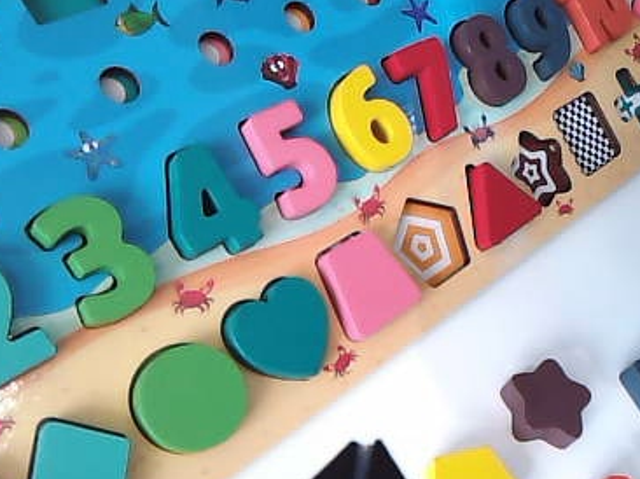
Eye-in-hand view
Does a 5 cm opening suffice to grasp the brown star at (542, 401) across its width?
yep

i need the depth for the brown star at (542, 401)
~30.4 cm

